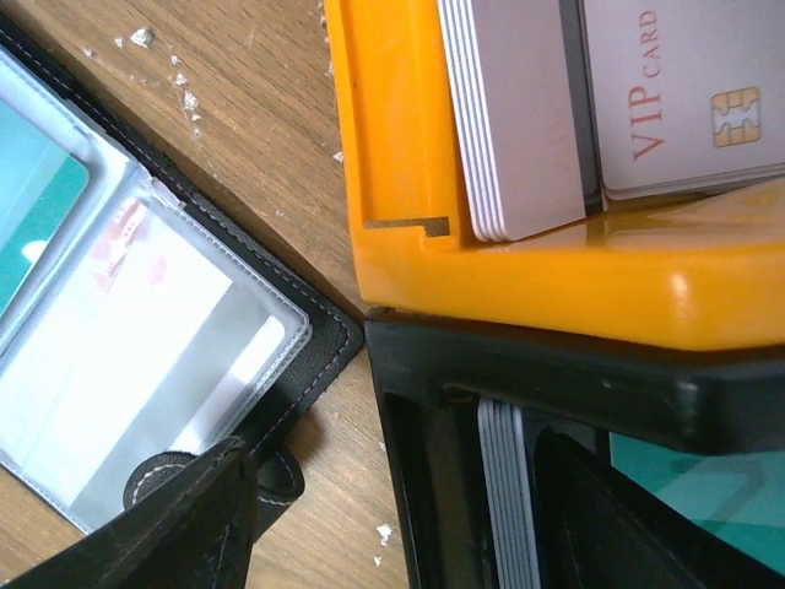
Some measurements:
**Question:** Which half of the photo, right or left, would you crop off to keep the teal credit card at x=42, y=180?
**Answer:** right

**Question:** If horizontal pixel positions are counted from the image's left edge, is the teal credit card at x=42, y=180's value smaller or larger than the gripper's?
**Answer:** smaller

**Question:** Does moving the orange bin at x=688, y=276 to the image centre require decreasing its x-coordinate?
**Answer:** yes

